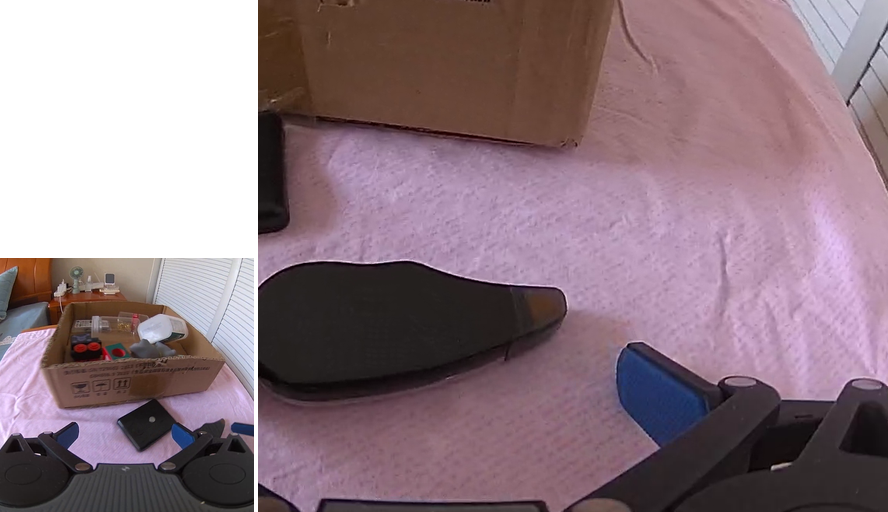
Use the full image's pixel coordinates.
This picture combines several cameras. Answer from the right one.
farther from lens, the surface at (777, 379) or the surface at (845, 165) = The surface at (845, 165)
depth to the pink cloth seen at (725, 222) = 20.5 centimetres
camera-to-surface at (386, 109) distance = 18.8 centimetres
measured depth of the surface at (729, 216) = 20.8 centimetres
range to the surface at (648, 306) = 17.8 centimetres
the surface at (552, 303) range from camera = 15.8 centimetres
lens-to-surface at (607, 250) distance = 18.8 centimetres
